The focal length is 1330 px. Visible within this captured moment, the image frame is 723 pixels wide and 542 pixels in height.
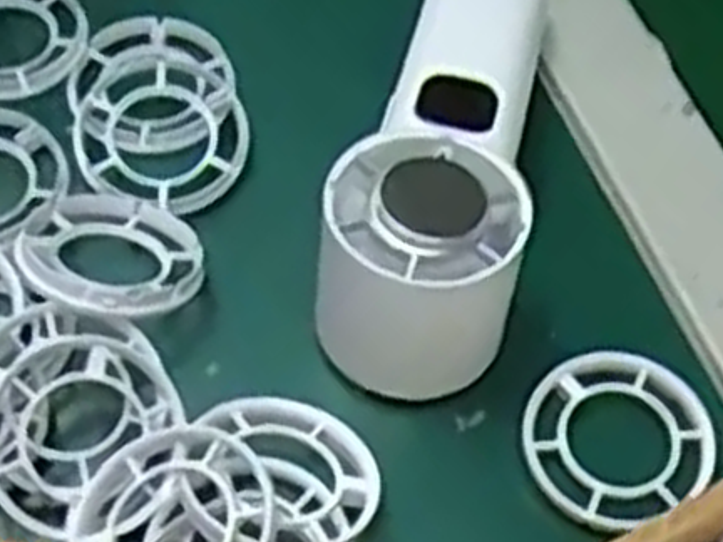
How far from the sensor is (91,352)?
34.8 cm

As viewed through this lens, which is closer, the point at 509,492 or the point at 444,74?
the point at 509,492

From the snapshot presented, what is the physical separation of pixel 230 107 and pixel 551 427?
14.3cm

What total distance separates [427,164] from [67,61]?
145 mm

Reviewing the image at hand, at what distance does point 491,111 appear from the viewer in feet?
1.276

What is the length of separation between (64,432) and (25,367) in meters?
0.020

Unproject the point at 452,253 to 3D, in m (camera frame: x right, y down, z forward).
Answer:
(0.024, -0.005, 0.340)

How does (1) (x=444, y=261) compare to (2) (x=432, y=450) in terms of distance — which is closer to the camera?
(1) (x=444, y=261)

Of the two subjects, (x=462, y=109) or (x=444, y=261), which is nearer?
(x=444, y=261)

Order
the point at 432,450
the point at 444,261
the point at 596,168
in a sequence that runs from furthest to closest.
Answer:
the point at 596,168
the point at 432,450
the point at 444,261

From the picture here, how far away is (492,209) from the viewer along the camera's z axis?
34.8 cm

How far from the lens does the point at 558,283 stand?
40.1 centimetres

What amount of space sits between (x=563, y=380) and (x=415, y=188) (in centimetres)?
7.2

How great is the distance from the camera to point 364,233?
0.345 meters

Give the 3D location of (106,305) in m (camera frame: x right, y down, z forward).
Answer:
(-0.068, 0.009, 0.358)

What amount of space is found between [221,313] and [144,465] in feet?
0.208

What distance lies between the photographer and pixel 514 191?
351mm

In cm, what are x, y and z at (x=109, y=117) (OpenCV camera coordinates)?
(-7.8, -4.8, 41.3)

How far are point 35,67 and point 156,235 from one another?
0.076 m

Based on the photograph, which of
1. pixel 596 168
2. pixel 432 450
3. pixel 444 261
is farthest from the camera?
pixel 596 168

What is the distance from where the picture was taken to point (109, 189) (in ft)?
1.329

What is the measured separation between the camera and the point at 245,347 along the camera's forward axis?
0.392m

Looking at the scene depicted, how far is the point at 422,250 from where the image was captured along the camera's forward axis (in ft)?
1.117
